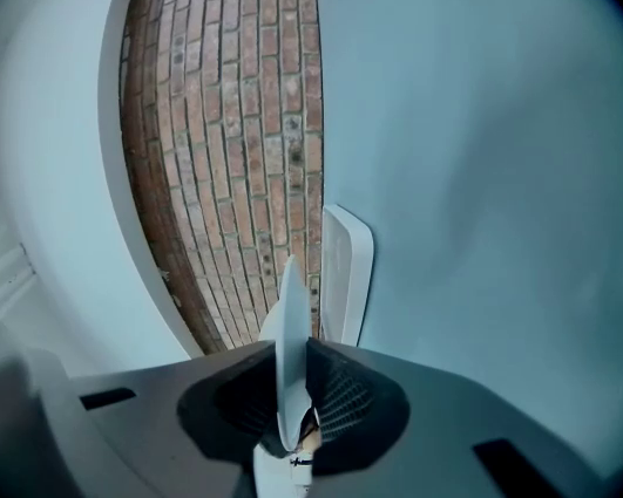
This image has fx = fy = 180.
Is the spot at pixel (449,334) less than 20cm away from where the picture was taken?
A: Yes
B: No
A
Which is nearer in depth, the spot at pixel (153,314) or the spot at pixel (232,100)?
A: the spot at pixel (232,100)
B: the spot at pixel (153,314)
A
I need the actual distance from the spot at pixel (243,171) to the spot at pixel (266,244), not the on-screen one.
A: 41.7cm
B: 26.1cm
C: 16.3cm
B
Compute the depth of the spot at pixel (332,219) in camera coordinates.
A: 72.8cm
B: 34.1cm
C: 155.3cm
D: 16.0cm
B
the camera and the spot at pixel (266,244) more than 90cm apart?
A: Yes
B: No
B
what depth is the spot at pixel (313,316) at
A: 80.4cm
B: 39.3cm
A
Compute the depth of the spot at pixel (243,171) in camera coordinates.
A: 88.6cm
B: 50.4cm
B
